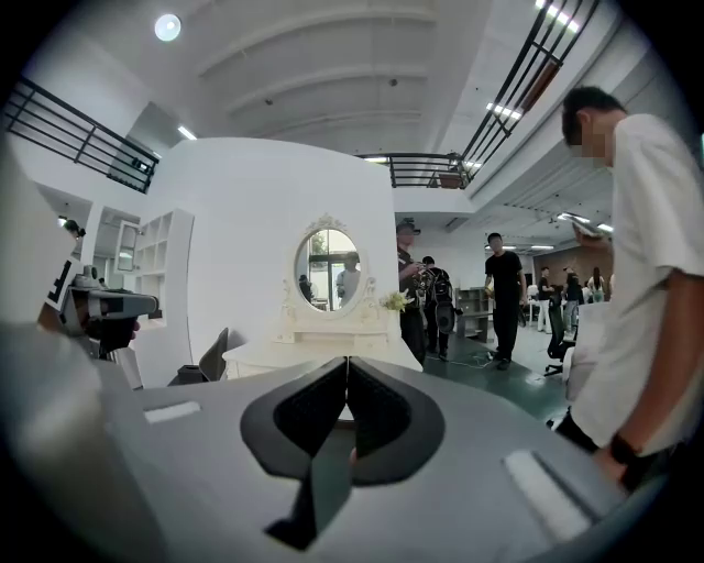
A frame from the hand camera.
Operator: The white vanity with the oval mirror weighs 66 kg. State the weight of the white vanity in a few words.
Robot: 66 kg
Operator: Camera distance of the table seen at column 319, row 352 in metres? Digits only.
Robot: 0.87
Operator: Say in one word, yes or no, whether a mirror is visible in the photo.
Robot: Yes
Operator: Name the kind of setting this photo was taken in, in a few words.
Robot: A large indoor room with railings above
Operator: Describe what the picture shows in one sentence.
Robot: A wide-angle view past a pair of black gripper jaws shows a white vanity with an oval mirror against a white wall, with several people standing in a large room to the right.
